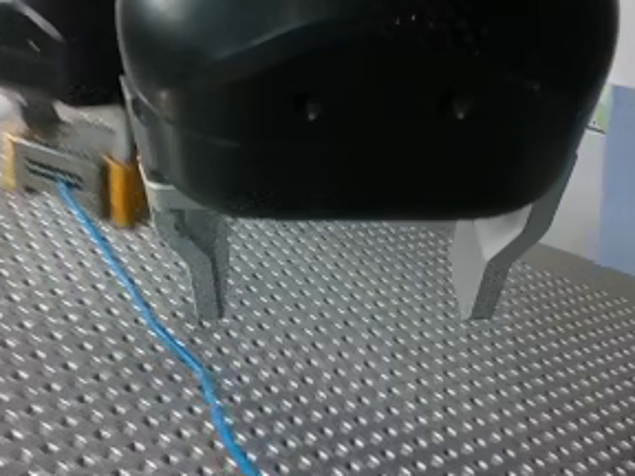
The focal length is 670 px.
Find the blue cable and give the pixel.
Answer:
[173,347]

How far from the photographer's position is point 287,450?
0.400 m

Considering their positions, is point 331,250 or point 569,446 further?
point 331,250

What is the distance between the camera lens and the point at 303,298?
540mm

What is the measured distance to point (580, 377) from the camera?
1.836ft

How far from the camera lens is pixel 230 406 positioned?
0.416 meters

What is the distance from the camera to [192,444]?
383 mm

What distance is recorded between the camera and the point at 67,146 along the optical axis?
0.268 metres

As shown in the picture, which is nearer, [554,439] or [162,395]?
[162,395]

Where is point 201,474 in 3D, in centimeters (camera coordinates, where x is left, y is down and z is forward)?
(6.4, 13.2, 36.8)

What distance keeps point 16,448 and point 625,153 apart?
3.371 feet

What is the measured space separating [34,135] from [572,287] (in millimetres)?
573

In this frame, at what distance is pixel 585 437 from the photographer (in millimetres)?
495

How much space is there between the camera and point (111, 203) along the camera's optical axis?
26.9 centimetres

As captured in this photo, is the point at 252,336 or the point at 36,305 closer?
the point at 36,305

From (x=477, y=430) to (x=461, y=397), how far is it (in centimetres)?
3.1

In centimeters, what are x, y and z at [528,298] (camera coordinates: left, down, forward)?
(-20.1, 5.8, 65.0)

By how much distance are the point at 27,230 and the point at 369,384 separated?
28.5 centimetres
